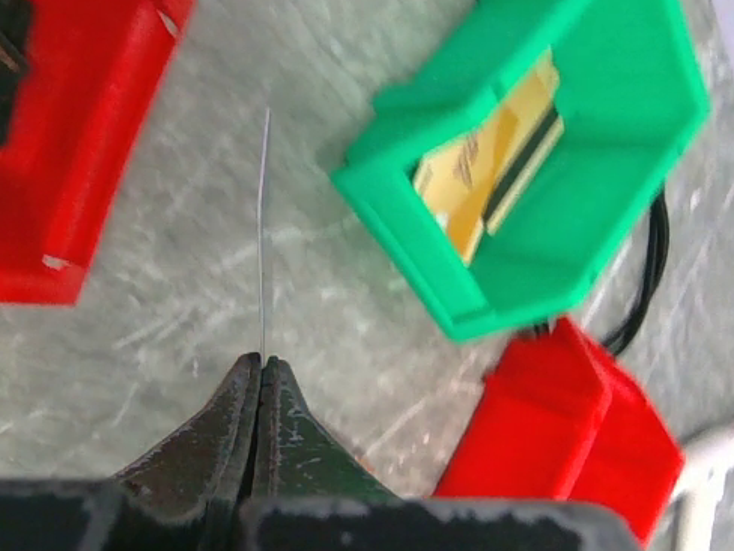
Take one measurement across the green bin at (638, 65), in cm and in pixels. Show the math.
Real size ≈ 13.1 cm
Opposite edges: (449, 37), (641, 214)
Apparent size = √((641 - 449)² + (214 - 37)²) = 261 px
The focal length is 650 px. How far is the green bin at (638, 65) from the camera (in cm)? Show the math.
Distance from the camera = focal length · real size / apparent size = 650 · 13.1 / 261 = 32.6 cm
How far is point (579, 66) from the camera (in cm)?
35.8
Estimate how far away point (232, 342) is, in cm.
30.4
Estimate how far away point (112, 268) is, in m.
0.267
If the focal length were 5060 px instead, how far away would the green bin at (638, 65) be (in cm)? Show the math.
Distance from the camera = focal length · real size / apparent size = 5060 · 13.1 / 261 = 254.0 cm
